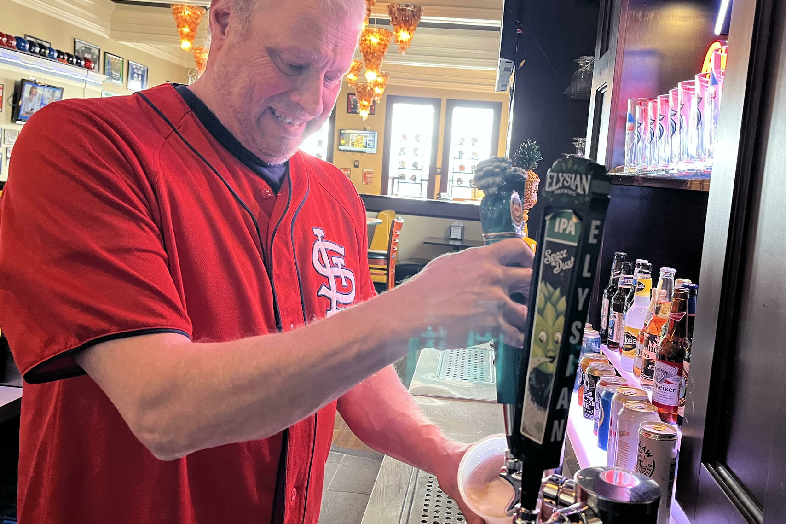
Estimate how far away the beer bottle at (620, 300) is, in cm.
206.4
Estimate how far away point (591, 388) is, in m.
1.625
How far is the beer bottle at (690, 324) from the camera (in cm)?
149.7
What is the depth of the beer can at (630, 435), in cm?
121.5
